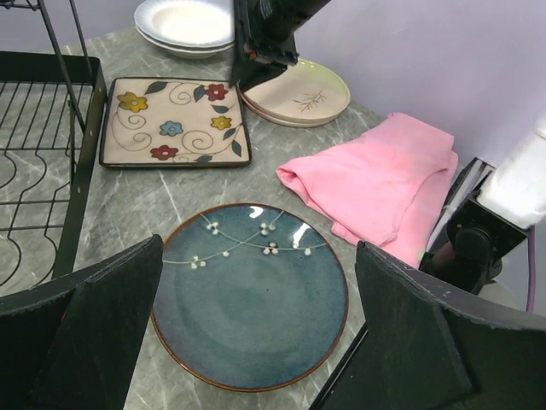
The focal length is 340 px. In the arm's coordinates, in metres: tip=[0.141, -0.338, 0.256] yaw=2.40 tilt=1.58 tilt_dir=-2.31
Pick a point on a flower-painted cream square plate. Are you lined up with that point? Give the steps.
Flower-painted cream square plate: at (164, 123)
Going straight down, the gripper lands at: (222, 370)
Offset right in the image ≈ -0.132 m
Offset up in the image ≈ 0.354 m
Image right, in the arm's axes = (cos(yaw), sin(yaw)) = (cos(2.40), sin(2.40)) = (-0.737, 0.675)
Image up, in the arm's axes = (-sin(yaw), cos(yaw)) = (-0.675, -0.737)
Move = offset right × image right + offset up × image up = -0.132 × (-0.737, 0.675) + 0.354 × (-0.675, -0.737) = (-0.142, -0.350) m
Target = tip + move = (0.141, -0.338) + (-0.142, -0.350) = (-0.001, -0.688) m
Distance to move = √((-0.142)² + (-0.350)²) = 0.378 m
Lined up (within 0.02 m)? 0.378 ≥ 0.02, so no
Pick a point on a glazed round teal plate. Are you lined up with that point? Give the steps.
Glazed round teal plate: at (251, 303)
Going straight down, the gripper lands at: (222, 370)
Offset right in the image ≈ 0.024 m
Offset up in the image ≈ 0.072 m
Image right, in the arm's axes = (cos(yaw), sin(yaw)) = (cos(2.40), sin(2.40)) = (-0.737, 0.675)
Image up, in the arm's axes = (-sin(yaw), cos(yaw)) = (-0.675, -0.737)
Move = offset right × image right + offset up × image up = 0.024 × (-0.737, 0.675) + 0.072 × (-0.675, -0.737) = (-0.066, -0.037) m
Target = tip + move = (0.141, -0.338) + (-0.066, -0.037) = (0.075, -0.375) m
Distance to move = √((-0.066)² + (-0.037)²) = 0.076 m
Lined up (within 0.02 m)? 0.076 ≥ 0.02, so no
